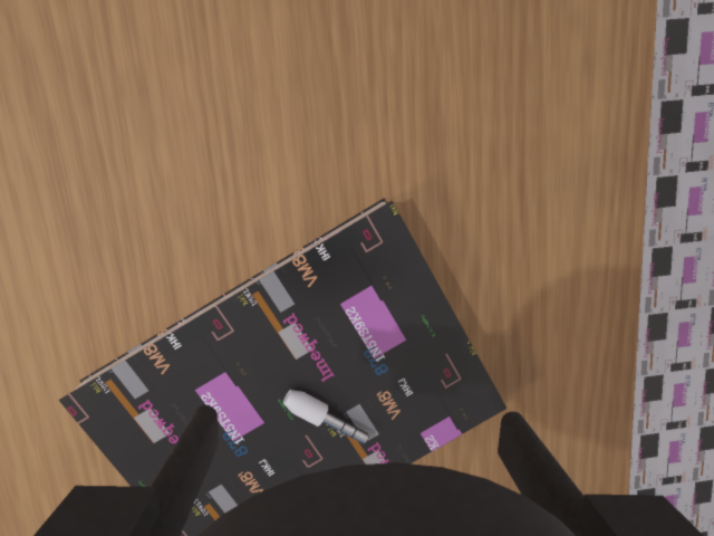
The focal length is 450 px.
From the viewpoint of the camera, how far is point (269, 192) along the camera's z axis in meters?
0.251

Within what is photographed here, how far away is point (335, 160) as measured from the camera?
25.2 centimetres

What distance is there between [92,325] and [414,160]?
0.684ft

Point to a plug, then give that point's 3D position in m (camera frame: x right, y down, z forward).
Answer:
(320,413), at (-0.020, 0.079, 0.244)

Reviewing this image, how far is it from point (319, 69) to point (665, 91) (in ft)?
3.530

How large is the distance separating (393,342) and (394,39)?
0.540 feet

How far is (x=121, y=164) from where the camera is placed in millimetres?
239

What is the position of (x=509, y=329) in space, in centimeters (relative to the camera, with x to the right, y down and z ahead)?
(9.5, 3.9, 28.6)

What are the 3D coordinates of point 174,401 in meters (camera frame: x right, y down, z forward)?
(-0.101, 0.074, 0.245)

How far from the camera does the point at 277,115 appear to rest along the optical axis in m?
0.243

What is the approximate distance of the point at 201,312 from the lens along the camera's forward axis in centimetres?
25.4

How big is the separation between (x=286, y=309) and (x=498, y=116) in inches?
6.34

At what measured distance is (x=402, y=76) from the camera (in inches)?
9.71

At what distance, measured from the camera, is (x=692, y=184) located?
106.5cm

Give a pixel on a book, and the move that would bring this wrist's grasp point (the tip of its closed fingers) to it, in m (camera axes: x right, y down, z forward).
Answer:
(308, 338), offset (-0.028, -0.014, 0.101)

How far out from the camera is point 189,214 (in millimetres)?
249
